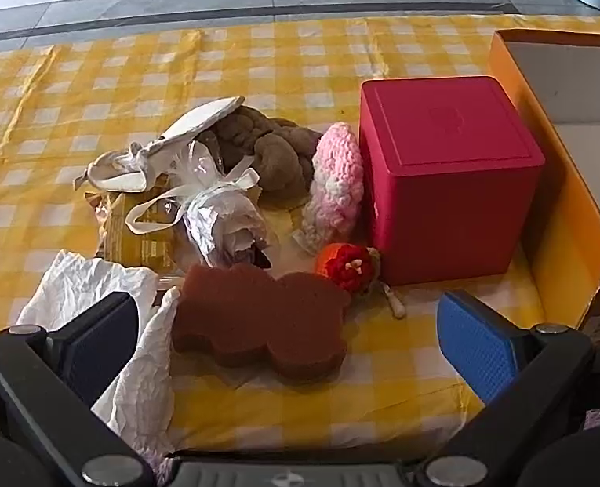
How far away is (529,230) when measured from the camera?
1.522 ft

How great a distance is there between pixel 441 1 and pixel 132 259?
1615 millimetres

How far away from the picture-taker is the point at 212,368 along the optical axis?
410 mm

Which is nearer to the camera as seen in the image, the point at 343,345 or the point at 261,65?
the point at 343,345

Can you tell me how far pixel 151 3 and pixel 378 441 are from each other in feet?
5.709

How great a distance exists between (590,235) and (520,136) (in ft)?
0.307

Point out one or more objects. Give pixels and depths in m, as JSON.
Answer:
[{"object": "closed red box", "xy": [449, 179], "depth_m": 0.387}, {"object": "yellow checked cloth", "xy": [10, 139], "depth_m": 0.606}]

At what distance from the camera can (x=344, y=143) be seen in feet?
1.462

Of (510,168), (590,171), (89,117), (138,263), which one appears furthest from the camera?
(89,117)

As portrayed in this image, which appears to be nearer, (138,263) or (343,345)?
(343,345)

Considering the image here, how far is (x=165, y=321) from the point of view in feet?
1.221

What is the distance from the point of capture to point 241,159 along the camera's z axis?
0.504 m

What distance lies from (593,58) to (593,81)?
0.093 ft

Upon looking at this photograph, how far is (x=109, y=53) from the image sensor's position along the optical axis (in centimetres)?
72.9

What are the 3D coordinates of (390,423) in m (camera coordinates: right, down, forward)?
(0.061, 0.124, 0.382)

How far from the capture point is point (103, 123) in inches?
24.53

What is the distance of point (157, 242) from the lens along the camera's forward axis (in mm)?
445

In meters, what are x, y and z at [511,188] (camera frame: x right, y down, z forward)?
(0.151, -0.036, 0.398)
